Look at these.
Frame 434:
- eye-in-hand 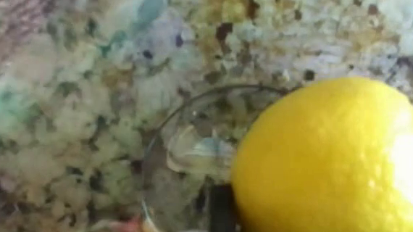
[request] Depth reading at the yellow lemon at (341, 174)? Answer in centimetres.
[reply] 13.5
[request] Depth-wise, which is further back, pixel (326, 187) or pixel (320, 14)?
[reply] pixel (320, 14)
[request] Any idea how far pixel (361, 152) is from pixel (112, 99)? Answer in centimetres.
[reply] 11.7
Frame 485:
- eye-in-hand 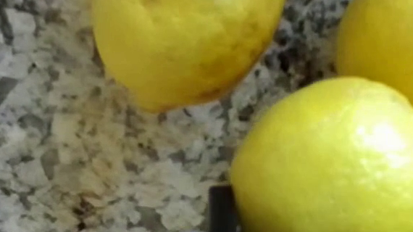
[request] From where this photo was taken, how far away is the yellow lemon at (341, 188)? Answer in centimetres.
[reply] 13.1
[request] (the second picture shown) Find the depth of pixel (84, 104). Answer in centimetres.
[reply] 21.2
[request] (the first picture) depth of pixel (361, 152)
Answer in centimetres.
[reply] 13.6
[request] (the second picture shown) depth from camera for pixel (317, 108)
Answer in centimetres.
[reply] 14.0
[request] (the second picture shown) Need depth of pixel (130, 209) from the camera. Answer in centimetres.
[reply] 23.2
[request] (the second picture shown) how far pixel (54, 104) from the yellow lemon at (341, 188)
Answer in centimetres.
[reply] 12.5
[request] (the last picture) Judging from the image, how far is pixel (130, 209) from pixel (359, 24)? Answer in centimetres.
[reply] 12.5
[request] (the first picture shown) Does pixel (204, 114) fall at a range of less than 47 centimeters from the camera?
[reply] yep
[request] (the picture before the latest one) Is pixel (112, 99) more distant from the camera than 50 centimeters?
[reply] nope
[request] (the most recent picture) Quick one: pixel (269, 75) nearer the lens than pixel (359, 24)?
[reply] nope
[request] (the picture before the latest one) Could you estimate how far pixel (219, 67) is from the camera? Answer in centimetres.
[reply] 22.0
